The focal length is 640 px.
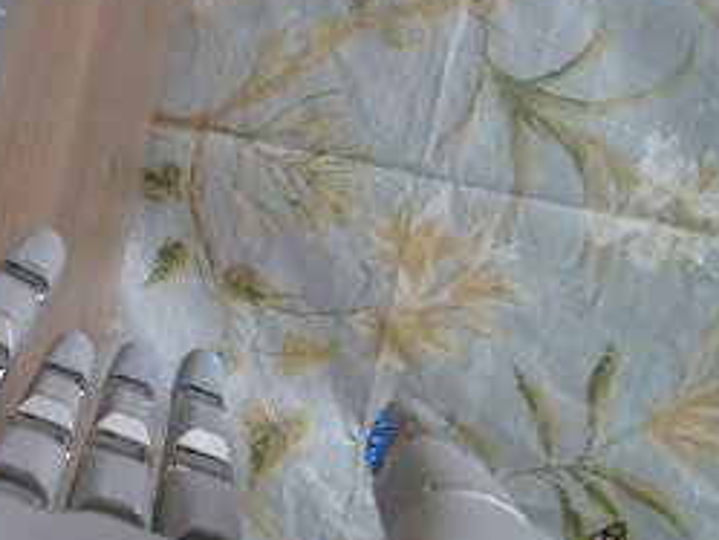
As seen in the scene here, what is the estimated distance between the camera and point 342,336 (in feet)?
1.414

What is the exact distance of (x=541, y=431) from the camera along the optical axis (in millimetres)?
453

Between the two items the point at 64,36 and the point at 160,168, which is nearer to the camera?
the point at 64,36

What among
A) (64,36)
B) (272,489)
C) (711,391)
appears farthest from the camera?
(711,391)

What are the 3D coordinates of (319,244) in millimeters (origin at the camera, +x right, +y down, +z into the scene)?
(-29, -15, 428)

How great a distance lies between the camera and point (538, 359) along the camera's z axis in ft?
1.478

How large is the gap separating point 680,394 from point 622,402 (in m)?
0.033

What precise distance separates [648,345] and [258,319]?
23.5 centimetres

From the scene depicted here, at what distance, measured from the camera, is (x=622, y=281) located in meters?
0.458

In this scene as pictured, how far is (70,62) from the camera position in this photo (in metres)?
0.226

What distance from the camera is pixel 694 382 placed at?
46.8cm

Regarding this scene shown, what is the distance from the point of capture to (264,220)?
42.5cm

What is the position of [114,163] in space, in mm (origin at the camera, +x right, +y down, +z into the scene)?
(-126, -53, 322)

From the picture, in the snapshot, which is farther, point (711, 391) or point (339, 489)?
point (711, 391)

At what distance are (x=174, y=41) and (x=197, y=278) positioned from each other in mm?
143

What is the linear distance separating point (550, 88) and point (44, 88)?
1.058 ft

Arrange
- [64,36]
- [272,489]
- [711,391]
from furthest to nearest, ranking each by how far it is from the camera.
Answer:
[711,391], [272,489], [64,36]

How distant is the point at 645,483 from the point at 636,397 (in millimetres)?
52

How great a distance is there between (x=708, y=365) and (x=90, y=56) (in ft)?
1.313

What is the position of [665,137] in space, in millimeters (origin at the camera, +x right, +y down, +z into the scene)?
(165, -67, 459)

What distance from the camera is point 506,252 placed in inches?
17.54

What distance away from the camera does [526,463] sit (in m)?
0.453
